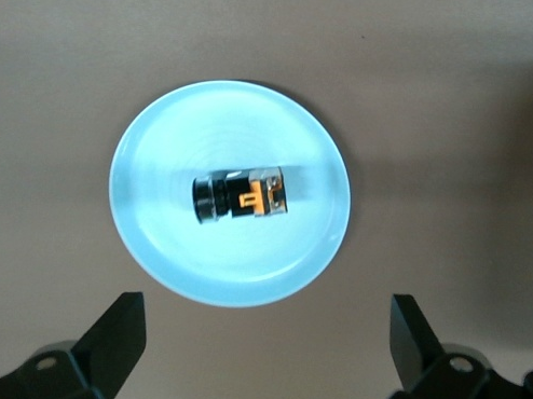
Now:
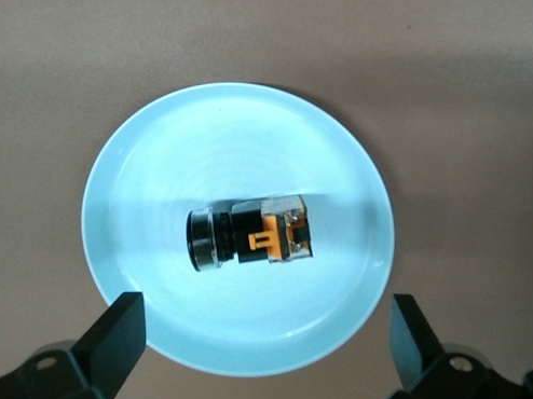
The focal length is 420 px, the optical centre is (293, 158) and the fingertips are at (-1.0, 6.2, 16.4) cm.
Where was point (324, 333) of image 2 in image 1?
[297, 273]
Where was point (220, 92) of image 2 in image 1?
[216, 87]
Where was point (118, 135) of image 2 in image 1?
[136, 122]
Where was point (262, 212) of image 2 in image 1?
[249, 179]
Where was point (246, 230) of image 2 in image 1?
[238, 191]
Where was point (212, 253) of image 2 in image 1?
[211, 210]
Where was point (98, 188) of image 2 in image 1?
[122, 162]
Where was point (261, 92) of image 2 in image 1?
[248, 87]
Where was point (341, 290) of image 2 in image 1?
[310, 239]
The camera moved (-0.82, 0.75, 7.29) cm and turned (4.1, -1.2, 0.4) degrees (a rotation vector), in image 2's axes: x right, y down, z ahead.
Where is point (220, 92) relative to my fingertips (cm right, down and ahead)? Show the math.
In image 1: (216, 87)
Lens distortion: small
Corrected for the turn = (216, 87) rotated by (-4.1, 1.2, -0.4) degrees = (225, 118)
Parallax in y = 118 - 92 = 26 px
Pixels from centre = 118 - 158 = -40 px
Depth = (focal length * move down - pixels from centre * move ahead) / parallax = (420 * 0.75 - (-40) * 7.29) / 26 = (315 - (-291.6)) / 26 = 606.6 / 26 = 23.3 cm
Right of the camera = (x - centre x) * depth / focal length = (220 - 293) * 23.3 / 420 = -4.0 cm
Down from the camera = (y - centre y) * depth / focal length = (92 - 158) * 23.3 / 420 = -3.7 cm
From the fingertips = (right, down, depth) - fingertips = (-4.0, -3.7, 23.3) - (-1.0, 6.2, 16.4) = (-3.0, -9.9, 6.9) cm
Between the fingers? no
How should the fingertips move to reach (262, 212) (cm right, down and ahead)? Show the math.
In image 1: (249, 179)
Lens distortion: small
Corrected for the turn = (249, 179) rotated by (-4.1, 1.2, -0.4) degrees = (258, 209)
Parallax in x = 258 - 262 = -4 px, too small to triangulate
Estimated depth: about 22.8 cm
Right of the camera = (x - centre x) * depth / focal length = (262 - 293) * 22.8 / 420 = -1.7 cm
Down from the camera = (y - centre y) * depth / focal length = (212 - 158) * 22.8 / 420 = 2.9 cm
From the fingertips = (right, down, depth) - fingertips = (-1.7, 2.9, 22.8) - (-1.0, 6.2, 16.4) = (-0.7, -3.3, 6.4) cm
Between the fingers? no
